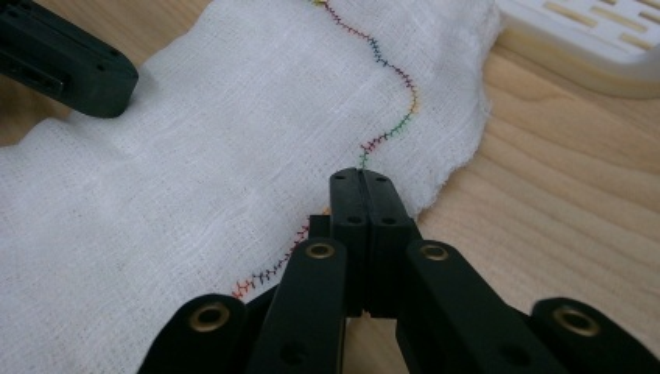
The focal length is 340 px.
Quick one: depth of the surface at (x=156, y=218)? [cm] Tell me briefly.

Roughly 13.5 cm from the viewpoint.

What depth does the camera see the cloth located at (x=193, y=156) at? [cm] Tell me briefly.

It's roughly 14.6 cm from the lens.

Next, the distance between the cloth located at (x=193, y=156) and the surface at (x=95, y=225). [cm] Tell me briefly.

Roughly 4.7 cm in a straight line.

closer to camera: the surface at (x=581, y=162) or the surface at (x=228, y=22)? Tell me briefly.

Pretty sure it's the surface at (x=581, y=162).

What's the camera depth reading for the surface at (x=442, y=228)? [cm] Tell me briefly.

About 11.7 cm from the camera.

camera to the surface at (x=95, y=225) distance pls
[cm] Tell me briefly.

That's 13.5 cm.

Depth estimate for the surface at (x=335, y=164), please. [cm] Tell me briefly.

12.9 cm from the camera.

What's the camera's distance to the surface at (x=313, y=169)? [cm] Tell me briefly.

It's about 13.2 cm away.

